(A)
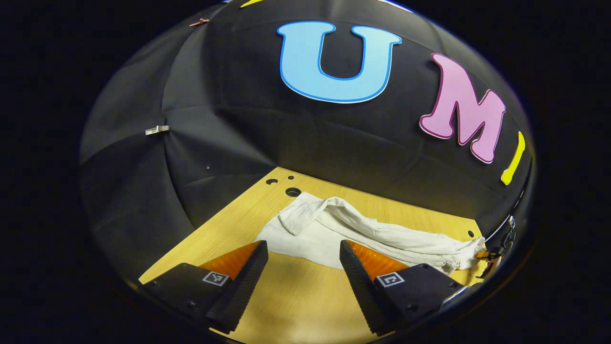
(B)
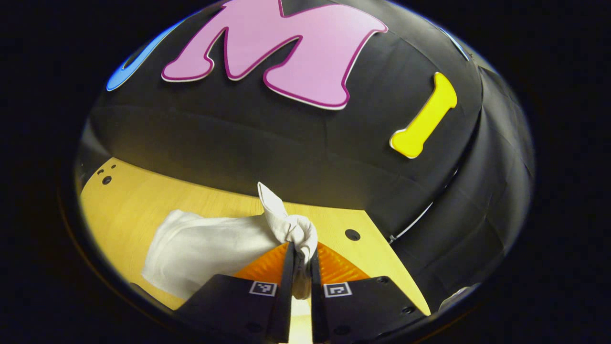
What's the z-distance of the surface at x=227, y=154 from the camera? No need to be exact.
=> About 301 millimeters
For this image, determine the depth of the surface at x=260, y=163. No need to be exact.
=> About 328 millimeters
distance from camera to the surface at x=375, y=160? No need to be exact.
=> About 363 millimeters
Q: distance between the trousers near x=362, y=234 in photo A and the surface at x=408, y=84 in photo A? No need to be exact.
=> About 466 millimeters
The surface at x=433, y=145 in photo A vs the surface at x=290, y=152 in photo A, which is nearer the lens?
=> The surface at x=433, y=145 in photo A
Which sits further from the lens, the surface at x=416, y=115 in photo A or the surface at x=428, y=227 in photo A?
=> The surface at x=428, y=227 in photo A
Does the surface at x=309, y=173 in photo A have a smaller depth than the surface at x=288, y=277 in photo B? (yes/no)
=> No
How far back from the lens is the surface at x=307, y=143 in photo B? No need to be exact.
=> About 305 millimeters
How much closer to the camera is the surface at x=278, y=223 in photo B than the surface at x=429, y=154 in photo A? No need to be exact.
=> 194 millimeters
